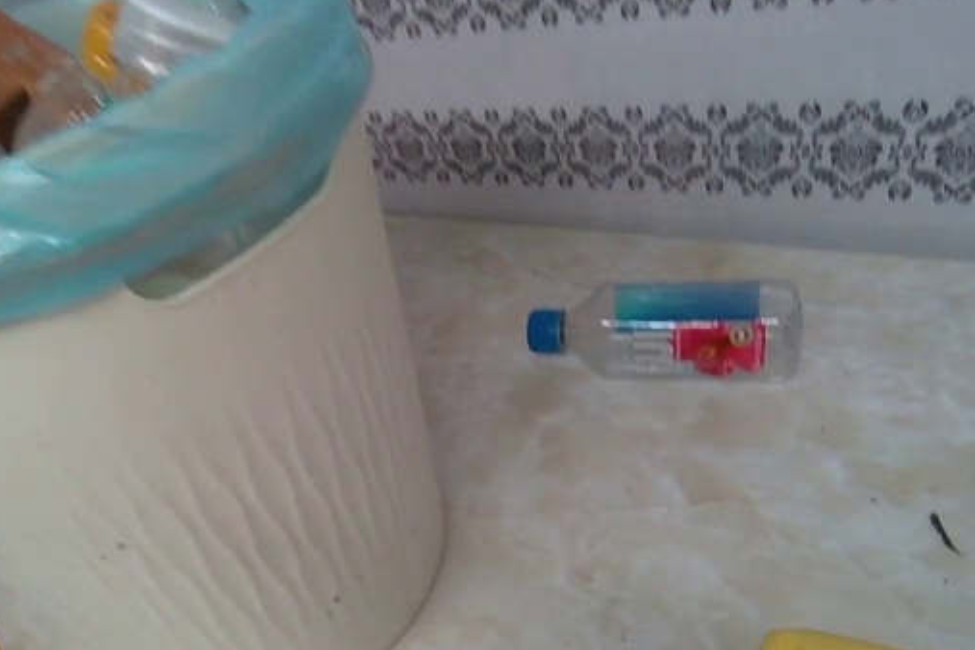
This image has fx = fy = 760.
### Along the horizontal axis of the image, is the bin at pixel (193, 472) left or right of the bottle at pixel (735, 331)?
left

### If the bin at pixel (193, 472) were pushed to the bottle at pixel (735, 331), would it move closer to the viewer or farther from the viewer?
farther

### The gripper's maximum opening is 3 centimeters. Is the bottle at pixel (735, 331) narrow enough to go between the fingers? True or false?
false

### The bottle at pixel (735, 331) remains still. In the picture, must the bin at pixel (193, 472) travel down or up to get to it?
up

